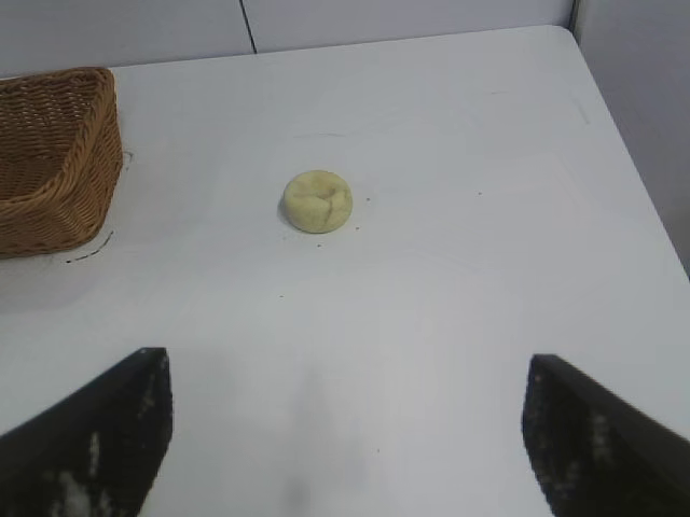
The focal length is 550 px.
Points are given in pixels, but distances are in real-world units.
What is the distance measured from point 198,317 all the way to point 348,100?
0.303 meters

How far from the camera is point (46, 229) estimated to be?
18.13 inches

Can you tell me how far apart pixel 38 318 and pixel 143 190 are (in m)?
0.154

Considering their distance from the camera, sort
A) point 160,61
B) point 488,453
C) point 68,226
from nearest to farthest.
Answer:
point 488,453
point 68,226
point 160,61

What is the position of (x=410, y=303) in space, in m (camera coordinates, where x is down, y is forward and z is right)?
(0.044, 0.426, 0.048)

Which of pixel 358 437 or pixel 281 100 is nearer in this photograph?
pixel 358 437

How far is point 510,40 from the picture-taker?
66.3 cm

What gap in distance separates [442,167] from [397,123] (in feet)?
0.273

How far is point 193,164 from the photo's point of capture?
22.08 inches

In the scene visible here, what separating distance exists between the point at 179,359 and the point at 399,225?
0.690 feet

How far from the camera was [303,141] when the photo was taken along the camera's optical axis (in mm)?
570

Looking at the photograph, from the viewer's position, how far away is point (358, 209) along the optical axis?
1.637 feet

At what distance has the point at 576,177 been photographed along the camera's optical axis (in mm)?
498

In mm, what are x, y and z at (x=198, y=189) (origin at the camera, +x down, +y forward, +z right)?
(-56, 535, -144)

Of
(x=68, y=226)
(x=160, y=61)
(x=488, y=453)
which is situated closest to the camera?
(x=488, y=453)

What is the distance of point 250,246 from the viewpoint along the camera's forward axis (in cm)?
48.2

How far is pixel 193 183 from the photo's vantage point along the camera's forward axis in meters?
0.542

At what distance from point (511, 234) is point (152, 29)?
49.2 cm

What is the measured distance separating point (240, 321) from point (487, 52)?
43.8cm

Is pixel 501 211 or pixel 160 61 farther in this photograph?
pixel 160 61

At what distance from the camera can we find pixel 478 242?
18.12 inches

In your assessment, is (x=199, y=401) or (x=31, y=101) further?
(x=31, y=101)

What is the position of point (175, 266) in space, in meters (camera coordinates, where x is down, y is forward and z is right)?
(0.017, 0.472, -0.148)
